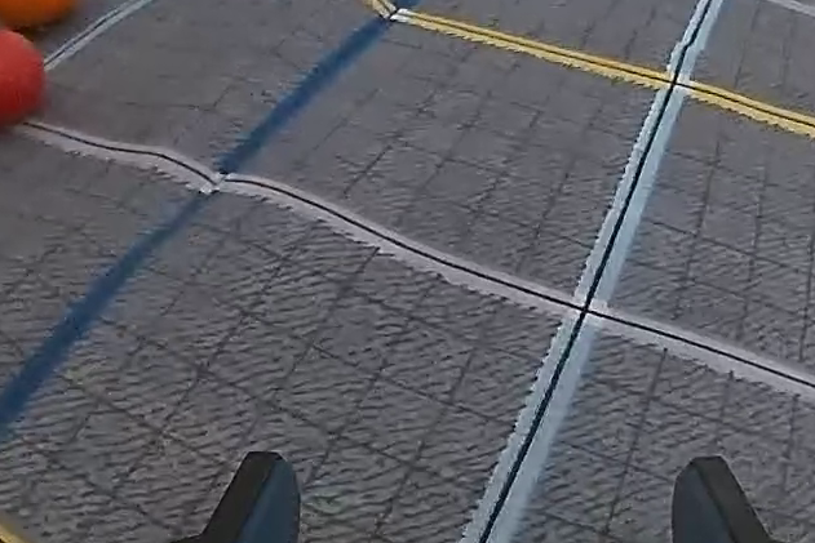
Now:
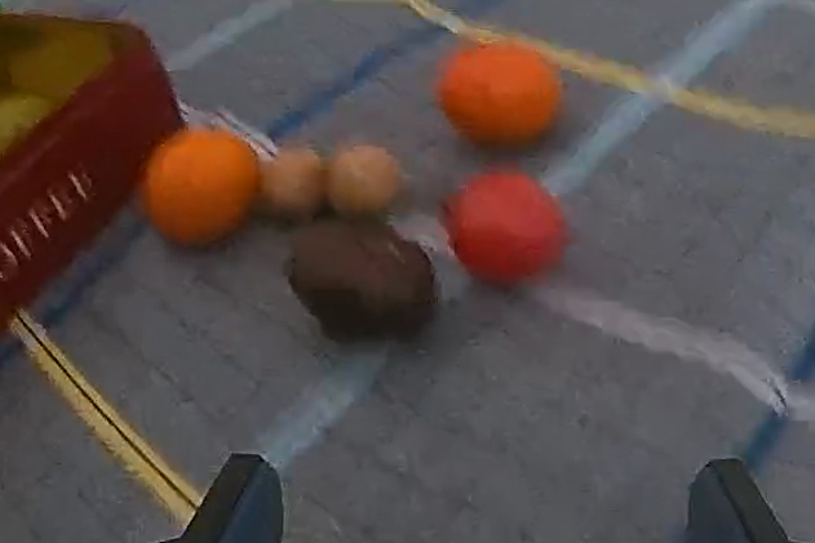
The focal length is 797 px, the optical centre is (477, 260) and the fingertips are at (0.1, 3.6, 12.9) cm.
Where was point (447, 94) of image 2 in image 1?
out of view
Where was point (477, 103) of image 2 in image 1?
out of view
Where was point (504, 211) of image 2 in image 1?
out of view
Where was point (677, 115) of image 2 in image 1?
out of view
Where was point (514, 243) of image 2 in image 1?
out of view
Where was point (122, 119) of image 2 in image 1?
out of view
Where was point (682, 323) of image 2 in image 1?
[132, 135]
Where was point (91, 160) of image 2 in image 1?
out of view
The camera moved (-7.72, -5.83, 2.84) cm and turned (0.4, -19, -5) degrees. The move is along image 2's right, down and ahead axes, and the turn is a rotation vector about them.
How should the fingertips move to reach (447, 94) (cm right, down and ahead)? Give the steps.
In image 1: out of view, so can't triangulate
Estimated depth ≈ 26.5 cm
Right of the camera = (x - centre x) × depth / focal length = (447 - 477) × 26.5 / 797 = -1.0 cm
Down from the camera = (y - centre y) × depth / focal length = (94 - 260) × 26.5 / 797 = -5.5 cm
Offset = (right, down, depth) - fingertips = (-1.0, -5.5, 26.5) - (0.1, 3.6, 12.9) = (-1.1, -9.1, 13.6) cm
Between the fingers? no
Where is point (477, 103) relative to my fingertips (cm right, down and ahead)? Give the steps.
In image 1: out of view, so can't triangulate
Estimated depth ≈ 25.8 cm
Right of the camera = (x - centre x) × depth / focal length = (477 - 477) × 25.8 / 797 = 0.0 cm
Down from the camera = (y - centre y) × depth / focal length = (103 - 260) × 25.8 / 797 = -5.1 cm
Offset = (right, down, depth) - fingertips = (0.0, -5.1, 25.8) - (0.1, 3.6, 12.9) = (-0.1, -8.7, 12.9) cm
Between the fingers? no
